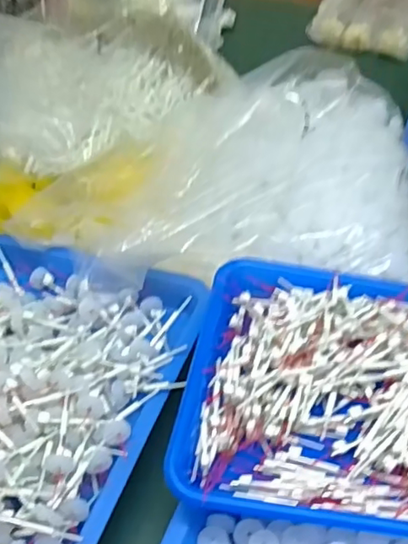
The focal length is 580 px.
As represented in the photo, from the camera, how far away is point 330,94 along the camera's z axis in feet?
2.09

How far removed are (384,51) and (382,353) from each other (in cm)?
74.5

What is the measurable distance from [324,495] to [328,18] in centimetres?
90.3

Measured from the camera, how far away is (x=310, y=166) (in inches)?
23.55

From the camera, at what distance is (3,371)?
1.522 ft

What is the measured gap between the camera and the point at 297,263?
553mm

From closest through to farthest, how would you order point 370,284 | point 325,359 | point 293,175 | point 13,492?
1. point 13,492
2. point 325,359
3. point 370,284
4. point 293,175

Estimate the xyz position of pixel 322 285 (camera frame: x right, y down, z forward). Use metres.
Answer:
(0.107, 0.014, 0.530)

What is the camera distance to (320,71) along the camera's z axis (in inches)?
25.50

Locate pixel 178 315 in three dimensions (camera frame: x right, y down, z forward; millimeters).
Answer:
(-24, 43, 557)

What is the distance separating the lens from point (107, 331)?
540mm

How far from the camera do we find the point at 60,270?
0.62m

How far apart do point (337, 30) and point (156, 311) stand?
71.8 centimetres

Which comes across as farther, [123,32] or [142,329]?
[123,32]

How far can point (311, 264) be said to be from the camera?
0.55 metres

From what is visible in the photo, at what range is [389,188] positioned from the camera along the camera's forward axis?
1.878ft

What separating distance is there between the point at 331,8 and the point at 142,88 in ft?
1.78

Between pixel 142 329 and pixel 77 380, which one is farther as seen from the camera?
pixel 142 329

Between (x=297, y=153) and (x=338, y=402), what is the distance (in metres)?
0.27

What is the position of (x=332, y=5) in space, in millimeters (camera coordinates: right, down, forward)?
(219, -432, 1074)

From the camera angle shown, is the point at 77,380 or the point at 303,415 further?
the point at 77,380

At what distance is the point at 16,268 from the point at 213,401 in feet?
0.89

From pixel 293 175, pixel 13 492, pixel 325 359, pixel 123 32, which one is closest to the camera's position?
pixel 13 492
